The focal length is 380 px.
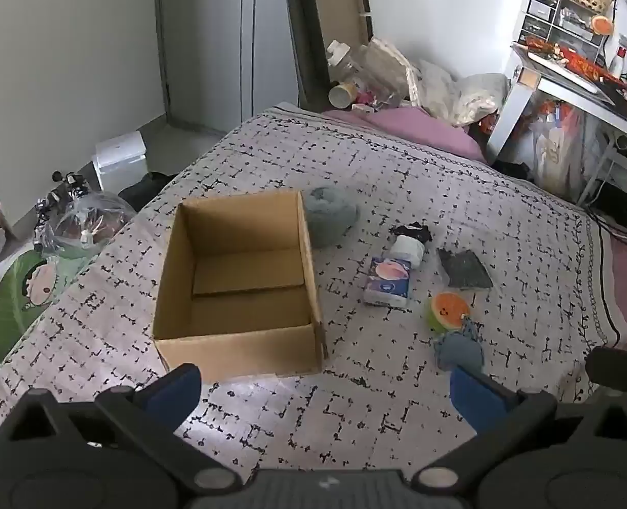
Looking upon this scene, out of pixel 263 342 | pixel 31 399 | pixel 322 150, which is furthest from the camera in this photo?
pixel 322 150

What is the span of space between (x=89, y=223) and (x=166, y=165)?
0.454m

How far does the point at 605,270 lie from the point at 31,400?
2.467 feet

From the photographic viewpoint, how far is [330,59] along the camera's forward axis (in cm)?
85.3

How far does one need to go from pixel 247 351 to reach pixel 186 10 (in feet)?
4.992

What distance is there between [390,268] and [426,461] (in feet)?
0.783

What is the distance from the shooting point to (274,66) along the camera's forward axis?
1.314 m

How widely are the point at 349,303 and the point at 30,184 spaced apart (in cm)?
132.7

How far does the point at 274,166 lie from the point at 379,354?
1.283ft

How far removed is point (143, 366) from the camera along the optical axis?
394mm

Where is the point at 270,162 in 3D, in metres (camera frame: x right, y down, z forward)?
(-0.077, -0.164, 0.662)

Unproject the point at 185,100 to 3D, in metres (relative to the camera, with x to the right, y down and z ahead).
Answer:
(-0.595, -0.719, 1.599)

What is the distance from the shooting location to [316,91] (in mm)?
898

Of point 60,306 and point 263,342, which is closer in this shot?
point 263,342

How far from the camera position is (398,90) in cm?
87.6

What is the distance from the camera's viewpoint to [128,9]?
1.182 meters

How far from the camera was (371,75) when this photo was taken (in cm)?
91.0

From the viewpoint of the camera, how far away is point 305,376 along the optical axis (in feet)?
1.284

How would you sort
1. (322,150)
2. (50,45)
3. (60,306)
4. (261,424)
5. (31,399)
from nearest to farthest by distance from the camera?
(31,399) → (261,424) → (60,306) → (322,150) → (50,45)

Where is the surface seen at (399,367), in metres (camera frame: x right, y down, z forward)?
(0.094, 0.123, 0.398)

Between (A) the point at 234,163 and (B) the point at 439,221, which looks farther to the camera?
(A) the point at 234,163

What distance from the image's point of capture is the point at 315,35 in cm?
81.4

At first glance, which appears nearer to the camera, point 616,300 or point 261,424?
point 261,424
